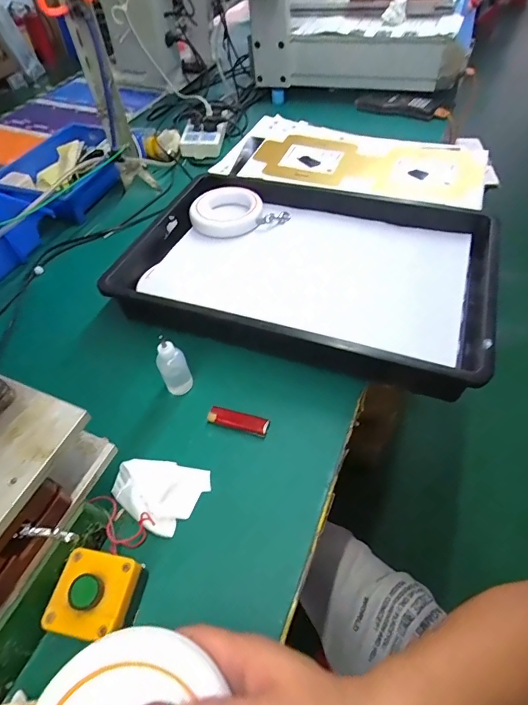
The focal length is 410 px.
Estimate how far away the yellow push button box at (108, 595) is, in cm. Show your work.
Edge pixels: (107, 552), (76, 639)
Actual size: about 8.6 cm
Apparent size = sqrt((107 - 76)^2 + (639 - 552)^2) = 92 px
Distance = focal length * actual size / apparent size = 410 * 8.6 / 92 = 38.3 cm
